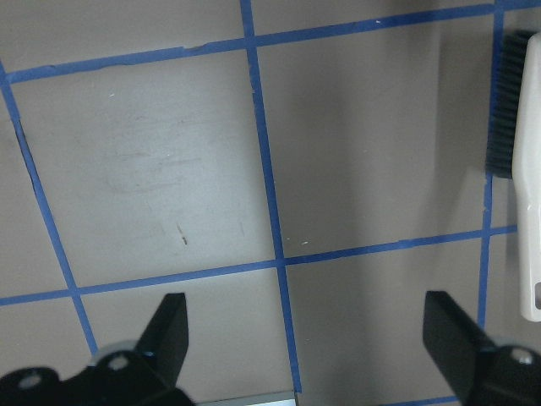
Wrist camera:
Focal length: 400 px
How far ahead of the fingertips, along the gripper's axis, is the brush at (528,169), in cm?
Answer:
about 22.9 cm
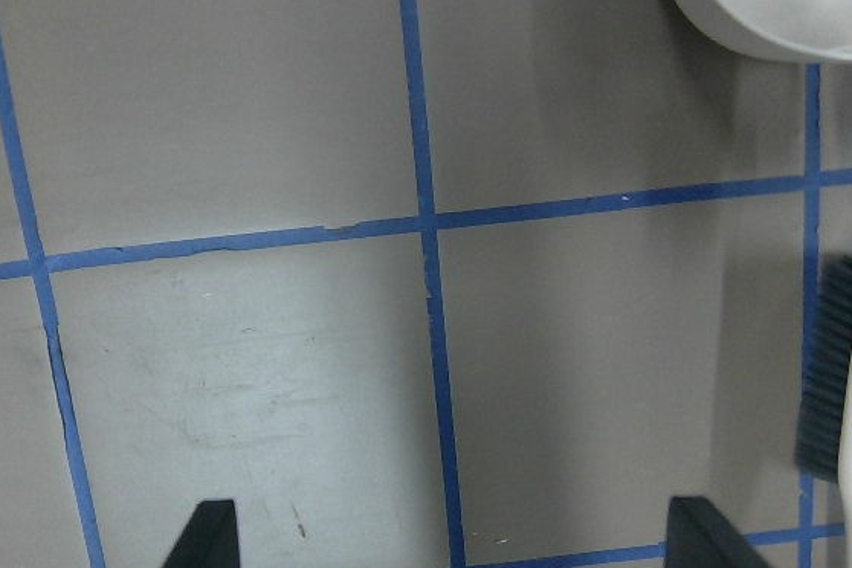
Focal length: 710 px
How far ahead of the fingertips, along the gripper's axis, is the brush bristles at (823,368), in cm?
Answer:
about 30.8 cm
